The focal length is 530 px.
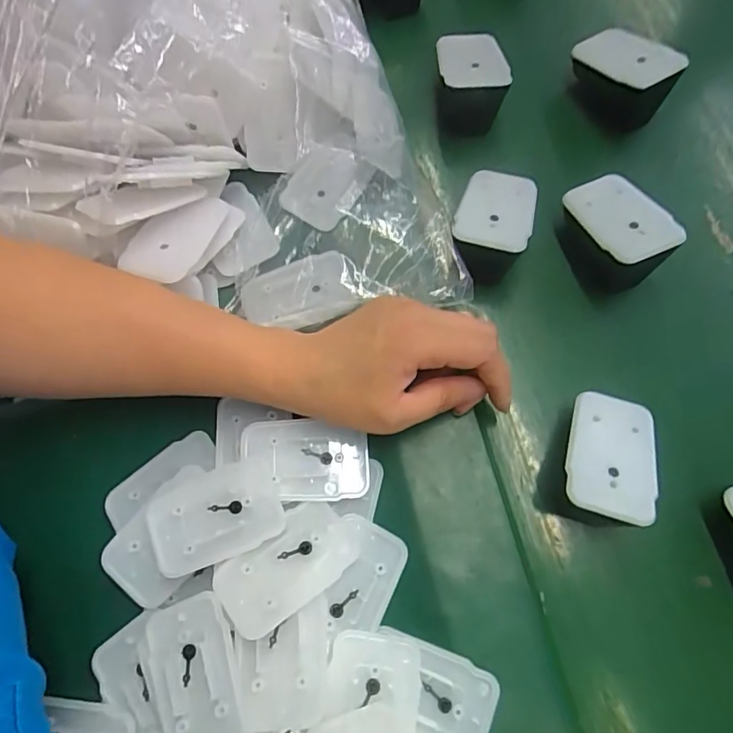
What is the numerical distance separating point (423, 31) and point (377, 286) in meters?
0.246

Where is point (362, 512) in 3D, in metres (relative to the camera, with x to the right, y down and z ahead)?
(-0.002, 0.080, 0.287)

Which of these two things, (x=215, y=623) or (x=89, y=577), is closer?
(x=215, y=623)

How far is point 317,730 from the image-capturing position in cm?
23.9

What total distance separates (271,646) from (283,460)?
0.091 meters

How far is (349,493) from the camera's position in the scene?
288 millimetres

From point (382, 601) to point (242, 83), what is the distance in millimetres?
314

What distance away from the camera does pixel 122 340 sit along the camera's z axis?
25.8cm

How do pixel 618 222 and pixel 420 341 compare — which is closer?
pixel 420 341

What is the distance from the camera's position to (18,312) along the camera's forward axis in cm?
24.8

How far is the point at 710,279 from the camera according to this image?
0.339 metres

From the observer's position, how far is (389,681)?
0.848 feet

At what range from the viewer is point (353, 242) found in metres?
0.342

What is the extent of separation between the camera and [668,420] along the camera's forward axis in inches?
12.51

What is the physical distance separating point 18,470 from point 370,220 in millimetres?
254

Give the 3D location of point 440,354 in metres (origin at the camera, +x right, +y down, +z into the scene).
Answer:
(0.037, -0.006, 0.264)

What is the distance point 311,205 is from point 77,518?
238mm

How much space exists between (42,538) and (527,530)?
280mm

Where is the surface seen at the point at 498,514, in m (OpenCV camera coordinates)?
(0.072, 0.082, 0.289)

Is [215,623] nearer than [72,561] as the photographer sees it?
Yes

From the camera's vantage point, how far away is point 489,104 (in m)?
0.360
